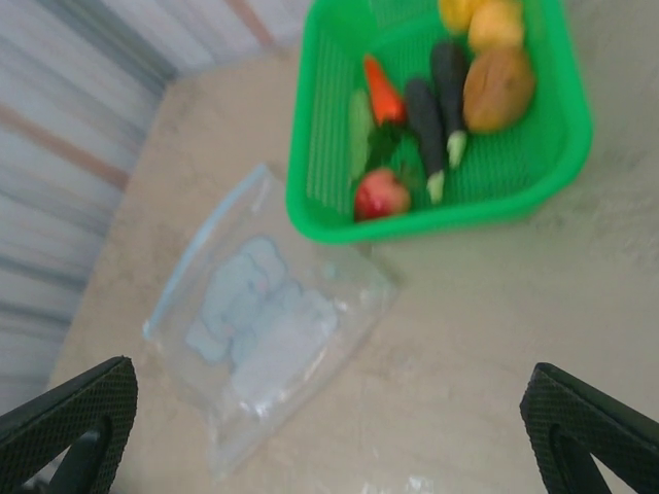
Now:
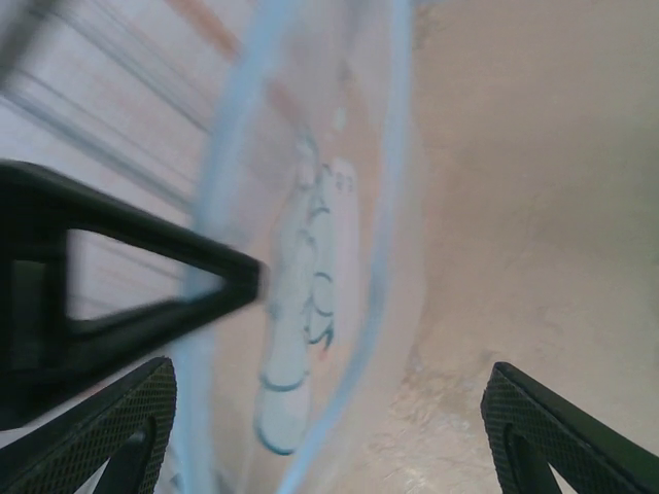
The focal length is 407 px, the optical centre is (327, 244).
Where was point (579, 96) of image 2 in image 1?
[269, 127]
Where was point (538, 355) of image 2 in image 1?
[256, 300]
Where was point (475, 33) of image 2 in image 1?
[216, 93]
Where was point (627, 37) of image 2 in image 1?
[290, 86]
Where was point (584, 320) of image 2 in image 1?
[276, 269]
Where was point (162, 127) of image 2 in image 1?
out of view
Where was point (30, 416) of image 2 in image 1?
on the gripper
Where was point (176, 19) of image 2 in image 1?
out of view
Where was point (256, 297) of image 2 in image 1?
moved
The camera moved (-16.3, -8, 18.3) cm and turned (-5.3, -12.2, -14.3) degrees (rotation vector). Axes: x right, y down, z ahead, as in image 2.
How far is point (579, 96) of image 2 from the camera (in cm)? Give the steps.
In image 1: (269, 127)
Lens distortion: small
With the camera's turn undone = (269, 127) rotated by (5.3, 12.2, 14.3) degrees = (391, 85)
Disparity in x = 391 − 579 = -188 px
Pixels from centre = 391 − 327 = 64 px
Depth = (focal length × move right − pixels from centre × move ahead) ÷ disparity = (407 × (-16.3) − 64 × 18.3) ÷ (-188) = (-6634.1 − 1171.2) ÷ (-188) = -7805.3 ÷ (-188) = 41.5 cm
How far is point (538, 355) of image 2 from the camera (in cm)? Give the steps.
In image 1: (256, 300)
Lens distortion: small
With the camera's turn undone = (256, 300) rotated by (5.3, 12.2, 14.3) degrees = (336, 254)
Disparity in x = 336 − 538 = -202 px
Pixels from centre = 336 − 327 = 9 px
Depth = (focal length × move right − pixels from centre × move ahead) ÷ disparity = (407 × (-16.3) − 9 × 18.3) ÷ (-202) = (-6634.1 − 164.7) ÷ (-202) = -6798.8 ÷ (-202) = 33.7 cm
